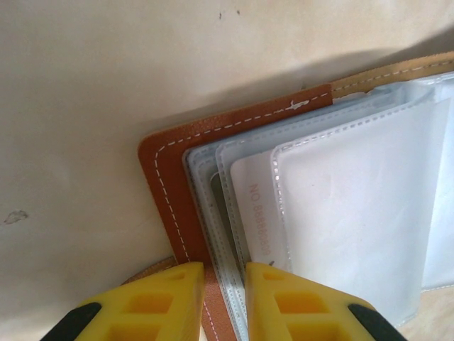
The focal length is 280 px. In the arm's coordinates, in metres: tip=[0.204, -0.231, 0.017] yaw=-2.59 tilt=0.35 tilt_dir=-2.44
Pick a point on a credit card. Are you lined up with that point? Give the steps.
Credit card: pixel (255, 221)
Where the gripper would land: (224, 274)
Offset right in the picture: about 0.008 m
Offset up in the picture: about 0.022 m
Picture right, in the arm's axes = (cos(yaw), sin(yaw)) = (cos(-2.59), sin(-2.59)) = (-0.852, -0.524)
Picture up, in the arm's axes = (-sin(yaw), cos(yaw)) = (0.524, -0.852)
Move = offset right * picture right + offset up * picture up = 0.008 * (-0.852, -0.524) + 0.022 * (0.524, -0.852) = (0.005, -0.023) m
Goal = tip + move = (0.204, -0.231) + (0.005, -0.023) = (0.209, -0.254) m
Length of the move = sqrt(0.005^2 + (-0.023)^2) = 0.024 m
Lined up (within 0.02 m)? 0.024 >= 0.02, so no
